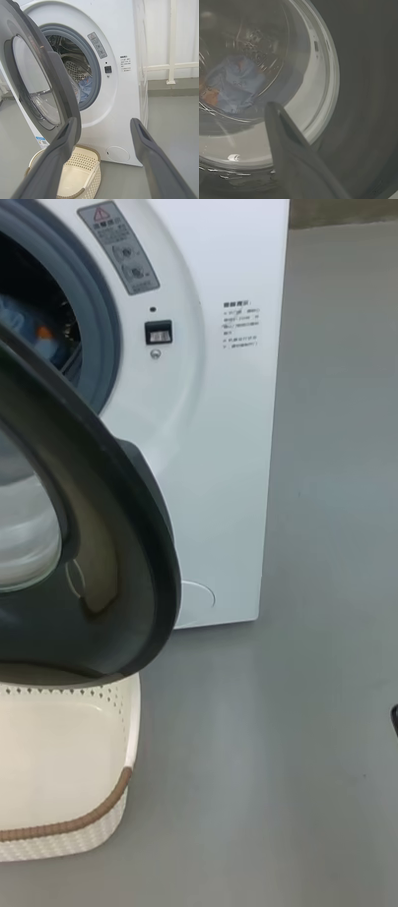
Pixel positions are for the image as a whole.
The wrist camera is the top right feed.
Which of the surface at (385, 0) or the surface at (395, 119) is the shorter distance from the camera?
surface at (385, 0)

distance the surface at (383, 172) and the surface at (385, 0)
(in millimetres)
182

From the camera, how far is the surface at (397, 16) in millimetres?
254

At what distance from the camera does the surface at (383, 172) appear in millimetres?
327

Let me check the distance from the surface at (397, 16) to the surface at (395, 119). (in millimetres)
102

